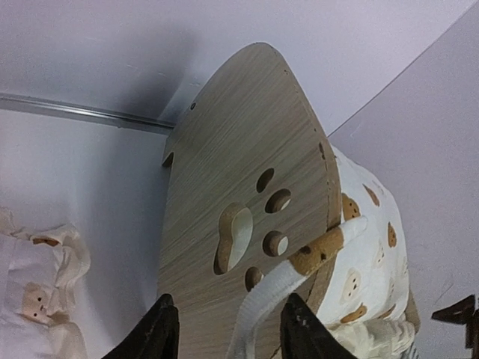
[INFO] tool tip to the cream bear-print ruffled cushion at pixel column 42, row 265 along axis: 6 cm
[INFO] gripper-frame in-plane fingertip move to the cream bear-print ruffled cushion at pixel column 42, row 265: left: 17 cm, then down: 6 cm
